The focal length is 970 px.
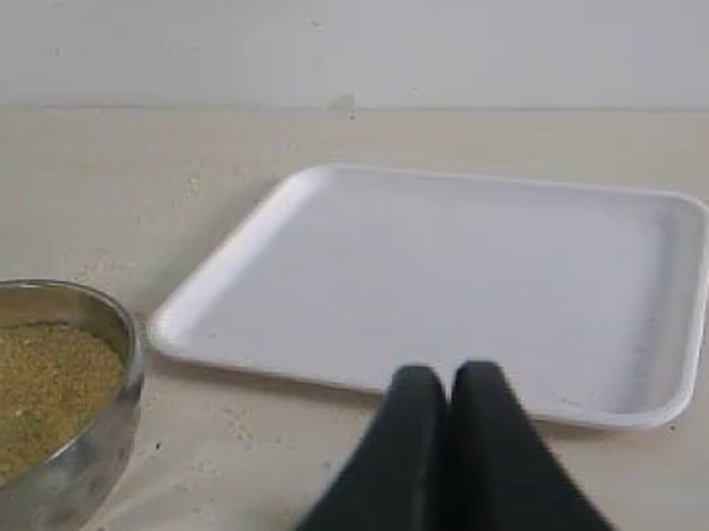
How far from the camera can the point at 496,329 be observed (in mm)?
473

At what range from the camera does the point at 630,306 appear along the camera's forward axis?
47.4 centimetres

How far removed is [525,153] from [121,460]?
34.1 centimetres

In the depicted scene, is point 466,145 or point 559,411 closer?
point 559,411

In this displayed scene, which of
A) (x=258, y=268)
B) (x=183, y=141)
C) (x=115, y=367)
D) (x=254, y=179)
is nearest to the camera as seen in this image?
(x=115, y=367)

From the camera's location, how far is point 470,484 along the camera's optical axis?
9.1cm

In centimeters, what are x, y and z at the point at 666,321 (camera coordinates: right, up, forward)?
(14.8, -2.7, 45.7)

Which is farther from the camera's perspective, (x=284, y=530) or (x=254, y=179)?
(x=254, y=179)

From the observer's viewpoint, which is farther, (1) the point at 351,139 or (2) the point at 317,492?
(1) the point at 351,139

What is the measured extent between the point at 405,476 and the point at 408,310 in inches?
15.98

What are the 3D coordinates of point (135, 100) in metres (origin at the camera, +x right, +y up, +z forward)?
(-0.168, 0.129, 0.770)

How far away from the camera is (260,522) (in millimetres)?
396

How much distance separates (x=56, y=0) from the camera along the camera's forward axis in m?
0.736

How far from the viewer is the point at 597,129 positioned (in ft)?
2.113

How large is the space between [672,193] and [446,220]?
0.428ft

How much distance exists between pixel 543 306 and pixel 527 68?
0.245 m

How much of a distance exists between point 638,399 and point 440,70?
0.339 m

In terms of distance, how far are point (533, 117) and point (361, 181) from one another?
0.142 meters

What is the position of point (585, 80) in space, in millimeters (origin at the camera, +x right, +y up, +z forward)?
(160, 129, 662)

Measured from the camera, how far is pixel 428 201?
0.585 m

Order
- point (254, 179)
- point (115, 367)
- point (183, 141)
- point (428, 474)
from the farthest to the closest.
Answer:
1. point (183, 141)
2. point (254, 179)
3. point (115, 367)
4. point (428, 474)

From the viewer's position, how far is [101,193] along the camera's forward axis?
2.141ft

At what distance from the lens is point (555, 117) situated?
666 millimetres
